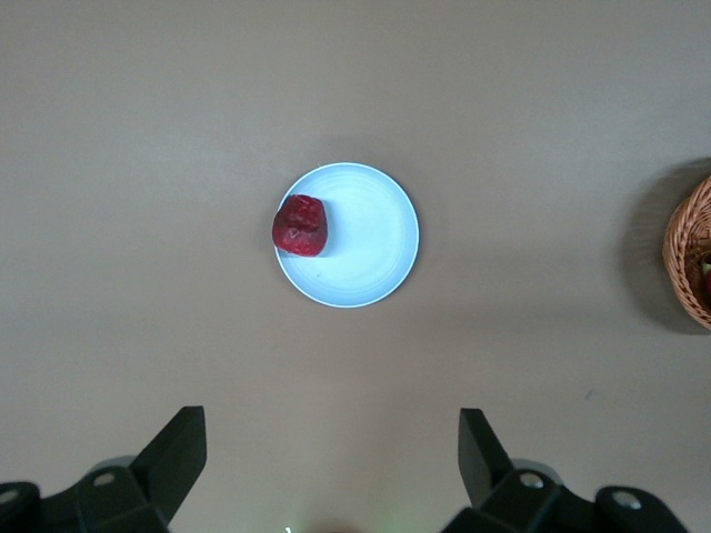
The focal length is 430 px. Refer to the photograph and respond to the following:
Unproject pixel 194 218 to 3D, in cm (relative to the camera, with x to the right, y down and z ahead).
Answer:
(-23.3, -7.6, 61.1)

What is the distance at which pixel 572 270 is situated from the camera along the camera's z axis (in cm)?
60.8

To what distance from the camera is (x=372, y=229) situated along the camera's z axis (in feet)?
1.970

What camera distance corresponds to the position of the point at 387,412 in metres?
0.648

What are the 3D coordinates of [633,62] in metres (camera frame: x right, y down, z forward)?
(0.363, -0.276, 0.564)

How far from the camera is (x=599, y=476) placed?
653 millimetres

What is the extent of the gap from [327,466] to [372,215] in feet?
1.285

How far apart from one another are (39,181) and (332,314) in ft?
1.510

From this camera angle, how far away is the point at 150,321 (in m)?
0.637

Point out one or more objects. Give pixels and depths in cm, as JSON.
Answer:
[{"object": "plate", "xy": [367, 239], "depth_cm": 60.3}, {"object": "apple", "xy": [299, 225], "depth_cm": 54.4}]

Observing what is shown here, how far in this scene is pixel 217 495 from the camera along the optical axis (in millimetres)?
678

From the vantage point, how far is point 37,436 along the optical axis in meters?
0.670

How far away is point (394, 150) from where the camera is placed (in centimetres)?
59.0

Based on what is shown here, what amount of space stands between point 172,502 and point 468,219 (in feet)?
1.764

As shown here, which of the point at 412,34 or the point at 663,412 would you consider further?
the point at 663,412

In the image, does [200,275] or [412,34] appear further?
[200,275]

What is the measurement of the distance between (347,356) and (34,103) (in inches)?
22.21

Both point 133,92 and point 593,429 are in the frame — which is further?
point 593,429
